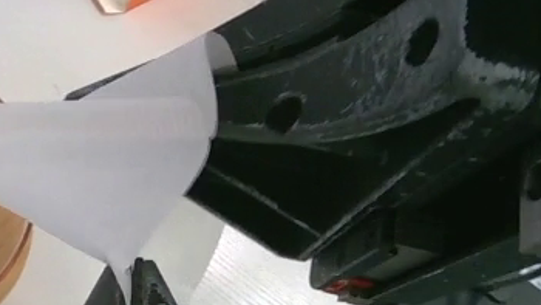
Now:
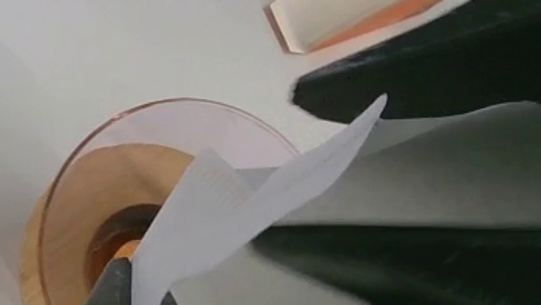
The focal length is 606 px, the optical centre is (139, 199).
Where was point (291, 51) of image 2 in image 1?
[107, 13]
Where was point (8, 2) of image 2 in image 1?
out of view
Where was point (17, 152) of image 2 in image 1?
out of view
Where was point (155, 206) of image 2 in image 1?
out of view
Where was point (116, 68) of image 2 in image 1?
out of view
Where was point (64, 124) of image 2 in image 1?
out of view
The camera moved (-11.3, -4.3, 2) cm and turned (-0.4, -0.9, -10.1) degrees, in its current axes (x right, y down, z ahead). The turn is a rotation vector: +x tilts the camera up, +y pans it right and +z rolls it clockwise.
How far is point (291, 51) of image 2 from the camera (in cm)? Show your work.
In image 1: (107, 13)
Lens distortion: small
Without the rotation = (107, 13) rotated by (0.4, 0.9, 10.1) degrees = (150, 7)
Parallax in x = 150 - 291 = -141 px
Pixels from centre = 150 - 139 = 11 px
Depth = (focal length * move right - pixels from centre * move ahead) / parallax = (606 * (-11.3) - 11 * 2) / (-141) = (-6847.8 - 22) / (-141) = -6869.8 / (-141) = 48.7 cm
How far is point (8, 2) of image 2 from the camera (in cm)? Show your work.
In image 1: out of view, so can't triangulate
Depth by eye ~ 44.2 cm
